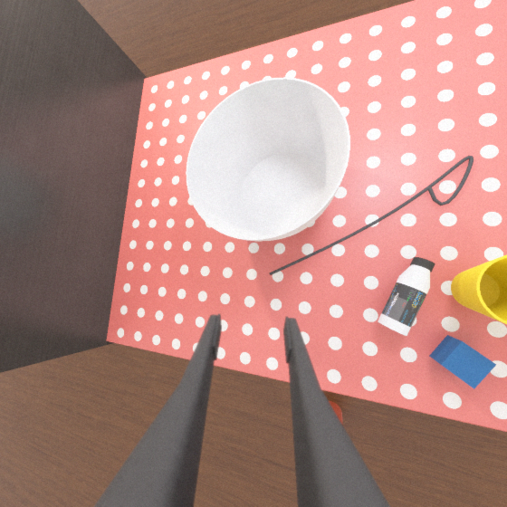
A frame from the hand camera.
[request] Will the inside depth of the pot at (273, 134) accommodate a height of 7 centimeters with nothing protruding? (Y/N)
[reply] Y.
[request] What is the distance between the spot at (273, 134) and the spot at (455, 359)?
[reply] 48 centimeters.
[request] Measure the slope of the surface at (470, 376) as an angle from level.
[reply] 0 deg.
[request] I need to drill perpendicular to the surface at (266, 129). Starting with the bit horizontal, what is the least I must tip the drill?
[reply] 15 deg.
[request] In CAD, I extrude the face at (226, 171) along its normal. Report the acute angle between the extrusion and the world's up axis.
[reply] 74 deg.
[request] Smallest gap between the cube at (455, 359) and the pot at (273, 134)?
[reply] 27 centimeters.
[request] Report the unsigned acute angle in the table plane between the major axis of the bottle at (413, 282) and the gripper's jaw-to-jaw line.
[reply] 66 deg.
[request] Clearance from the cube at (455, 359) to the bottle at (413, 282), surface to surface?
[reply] 5 centimeters.
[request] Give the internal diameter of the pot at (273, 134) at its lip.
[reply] 25 centimeters.
